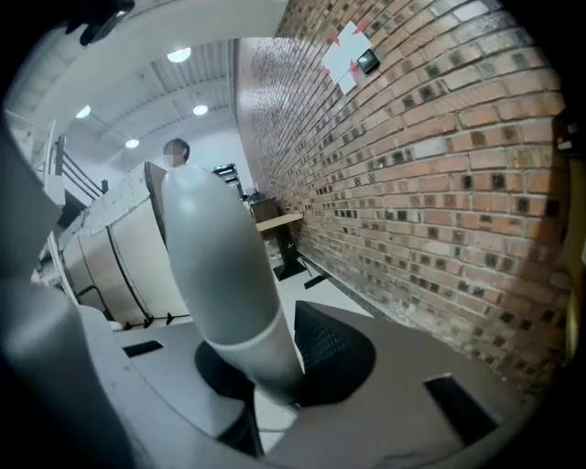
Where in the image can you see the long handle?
(219, 266)

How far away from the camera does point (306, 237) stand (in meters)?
1.636

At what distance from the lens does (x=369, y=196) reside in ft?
1.985

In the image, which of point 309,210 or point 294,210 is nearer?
point 309,210

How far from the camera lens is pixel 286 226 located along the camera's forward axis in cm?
236.5

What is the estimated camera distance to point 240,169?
5.289 meters

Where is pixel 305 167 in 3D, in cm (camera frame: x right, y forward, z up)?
(13.8, 109.3, 54.5)

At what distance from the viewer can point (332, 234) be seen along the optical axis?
3.444 feet

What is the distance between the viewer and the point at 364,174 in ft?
1.913

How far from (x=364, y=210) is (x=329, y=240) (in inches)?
19.83

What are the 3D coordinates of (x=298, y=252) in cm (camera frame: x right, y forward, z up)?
(14.5, 217.3, -32.1)

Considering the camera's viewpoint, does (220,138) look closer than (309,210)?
No

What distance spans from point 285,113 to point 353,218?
3.670ft

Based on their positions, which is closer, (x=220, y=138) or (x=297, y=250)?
(x=297, y=250)

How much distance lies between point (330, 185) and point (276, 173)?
127.8 cm

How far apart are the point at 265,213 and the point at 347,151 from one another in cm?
162.5

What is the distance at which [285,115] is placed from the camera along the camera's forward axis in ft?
3.459

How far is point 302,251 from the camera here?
76.44 inches
